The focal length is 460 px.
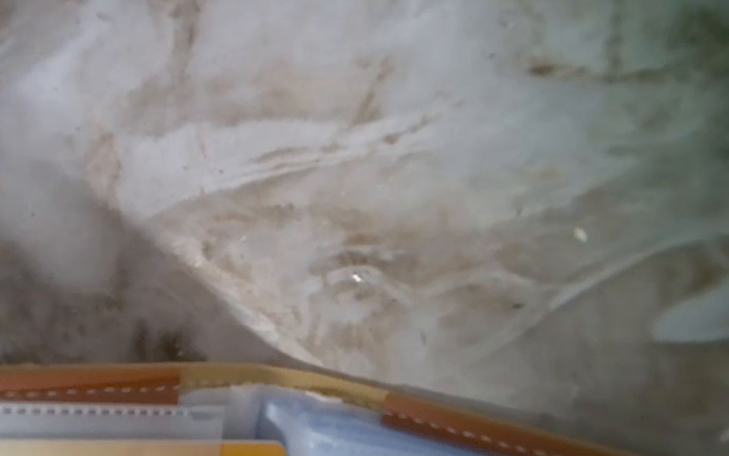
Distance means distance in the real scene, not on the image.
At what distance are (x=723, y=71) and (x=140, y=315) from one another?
0.116 meters

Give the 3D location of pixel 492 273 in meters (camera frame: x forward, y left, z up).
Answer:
(0.091, -0.023, -0.009)

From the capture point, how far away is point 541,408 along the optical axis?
8.9 cm

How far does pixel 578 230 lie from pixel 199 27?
0.083m

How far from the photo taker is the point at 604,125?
0.090 m

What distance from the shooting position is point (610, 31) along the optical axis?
0.090 m

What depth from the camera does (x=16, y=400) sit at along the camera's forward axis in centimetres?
6.3

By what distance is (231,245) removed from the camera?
9.6 centimetres

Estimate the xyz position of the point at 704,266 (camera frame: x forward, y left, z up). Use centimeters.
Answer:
(8.8, -5.6, -0.7)

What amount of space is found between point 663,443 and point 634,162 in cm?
4.6

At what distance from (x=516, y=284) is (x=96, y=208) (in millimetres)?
91

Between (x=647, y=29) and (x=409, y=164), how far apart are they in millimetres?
42

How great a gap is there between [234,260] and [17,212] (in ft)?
0.190

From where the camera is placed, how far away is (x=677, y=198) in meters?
0.088

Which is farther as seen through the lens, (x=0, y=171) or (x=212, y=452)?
(x=0, y=171)

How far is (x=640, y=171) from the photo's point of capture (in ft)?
0.292

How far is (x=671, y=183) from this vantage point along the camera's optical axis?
89 millimetres

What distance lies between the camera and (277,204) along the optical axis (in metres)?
0.096

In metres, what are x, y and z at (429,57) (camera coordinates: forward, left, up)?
(0.093, -0.011, 0.029)
